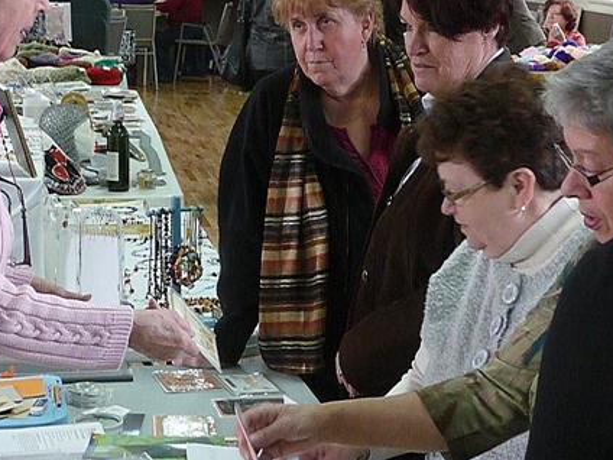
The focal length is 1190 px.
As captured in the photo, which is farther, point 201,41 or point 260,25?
point 201,41

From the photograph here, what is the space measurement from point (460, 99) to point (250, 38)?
4627 mm

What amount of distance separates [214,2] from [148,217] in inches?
431

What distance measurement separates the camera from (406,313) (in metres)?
2.13

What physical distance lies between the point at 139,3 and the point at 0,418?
11247mm

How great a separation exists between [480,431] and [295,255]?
100 centimetres

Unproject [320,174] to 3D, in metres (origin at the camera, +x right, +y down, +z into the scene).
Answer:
(0.03, -0.12, 2.54)

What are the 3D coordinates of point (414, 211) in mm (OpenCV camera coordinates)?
(198, -33, 2183)

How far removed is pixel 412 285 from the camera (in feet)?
7.20

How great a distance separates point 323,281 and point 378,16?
2.00ft

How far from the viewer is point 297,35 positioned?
257 cm

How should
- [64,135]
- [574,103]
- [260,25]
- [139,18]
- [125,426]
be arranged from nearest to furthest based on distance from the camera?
[574,103]
[125,426]
[64,135]
[260,25]
[139,18]

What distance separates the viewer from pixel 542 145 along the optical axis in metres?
1.77

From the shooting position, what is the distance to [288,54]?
6.17 metres

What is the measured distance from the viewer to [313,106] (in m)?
2.53

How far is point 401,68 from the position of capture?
8.71ft

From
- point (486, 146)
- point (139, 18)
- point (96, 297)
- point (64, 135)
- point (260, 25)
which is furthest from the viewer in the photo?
point (139, 18)

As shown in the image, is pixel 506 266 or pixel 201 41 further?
pixel 201 41

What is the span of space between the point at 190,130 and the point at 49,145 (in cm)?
646

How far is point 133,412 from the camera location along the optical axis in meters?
2.19

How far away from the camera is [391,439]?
1.58 metres

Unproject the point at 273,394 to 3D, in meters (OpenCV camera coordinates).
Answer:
(-0.06, 0.32, 2.33)

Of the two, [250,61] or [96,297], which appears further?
[250,61]
